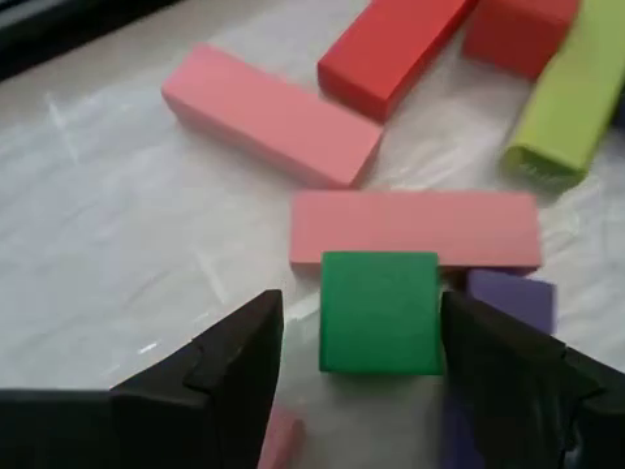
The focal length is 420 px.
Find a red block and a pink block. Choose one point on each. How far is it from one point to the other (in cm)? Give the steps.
Red block: at (392, 54), depth ≈ 13.8 cm
Pink block: at (414, 231), depth ≈ 11.7 cm
Difference across the image ≈ 5.9 cm
Depth difference = 13.8 - 11.7 = 2.1 cm
Total distance = sqrt(difference across the image^2 + depth difference^2) = sqrt(5.9^2 + 2.1^2) = 6.3 cm
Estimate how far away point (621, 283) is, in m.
0.128
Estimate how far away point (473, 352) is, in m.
0.085
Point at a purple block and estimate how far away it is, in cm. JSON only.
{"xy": [514, 300], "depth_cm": 11.1}
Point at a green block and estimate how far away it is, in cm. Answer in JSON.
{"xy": [379, 313], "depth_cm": 9.5}
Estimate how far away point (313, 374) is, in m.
0.125
